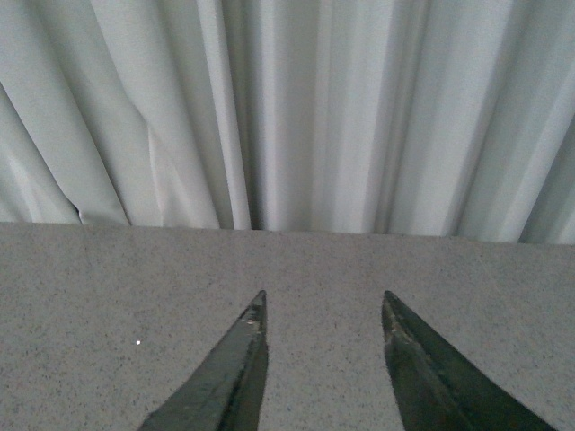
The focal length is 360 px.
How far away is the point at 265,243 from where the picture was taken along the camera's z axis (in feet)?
1.857

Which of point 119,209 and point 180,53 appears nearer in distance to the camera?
point 180,53

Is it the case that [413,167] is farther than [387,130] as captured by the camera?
Yes

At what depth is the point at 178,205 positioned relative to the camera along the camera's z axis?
1.937 ft

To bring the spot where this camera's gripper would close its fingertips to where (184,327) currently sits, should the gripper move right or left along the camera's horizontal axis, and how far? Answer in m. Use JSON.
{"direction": "left", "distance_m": 0.131}

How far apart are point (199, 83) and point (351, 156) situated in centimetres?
24.1

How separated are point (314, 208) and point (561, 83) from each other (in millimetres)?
380

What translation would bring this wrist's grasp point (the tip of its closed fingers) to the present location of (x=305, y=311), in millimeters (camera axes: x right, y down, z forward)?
(15, 92, 346)

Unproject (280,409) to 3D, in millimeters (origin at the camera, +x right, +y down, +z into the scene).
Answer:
(-7, 183, 342)

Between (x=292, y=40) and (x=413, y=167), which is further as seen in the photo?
(x=413, y=167)

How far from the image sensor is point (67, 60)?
1.558 feet

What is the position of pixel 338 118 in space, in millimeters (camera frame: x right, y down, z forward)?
(73, -147, 521)

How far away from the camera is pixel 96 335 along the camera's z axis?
1.366ft

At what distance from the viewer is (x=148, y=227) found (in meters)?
0.604

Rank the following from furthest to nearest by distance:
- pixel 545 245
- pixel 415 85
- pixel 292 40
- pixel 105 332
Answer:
pixel 545 245
pixel 415 85
pixel 292 40
pixel 105 332

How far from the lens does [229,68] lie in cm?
46.0

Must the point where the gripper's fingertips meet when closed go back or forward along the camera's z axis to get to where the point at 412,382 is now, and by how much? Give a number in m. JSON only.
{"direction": "back", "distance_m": 0.034}

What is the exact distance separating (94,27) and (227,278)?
1.205 feet

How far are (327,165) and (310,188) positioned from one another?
52mm

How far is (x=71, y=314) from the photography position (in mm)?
443

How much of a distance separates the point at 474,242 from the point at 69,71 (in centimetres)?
64.9

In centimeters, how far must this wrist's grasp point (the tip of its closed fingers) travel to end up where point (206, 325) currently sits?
36.0

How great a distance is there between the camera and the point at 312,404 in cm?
34.7

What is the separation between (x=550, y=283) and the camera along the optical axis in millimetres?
486

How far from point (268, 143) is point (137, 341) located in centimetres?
31.2

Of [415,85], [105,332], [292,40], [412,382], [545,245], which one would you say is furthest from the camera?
[545,245]

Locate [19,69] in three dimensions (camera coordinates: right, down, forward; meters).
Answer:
(-0.333, -0.187, 0.440)
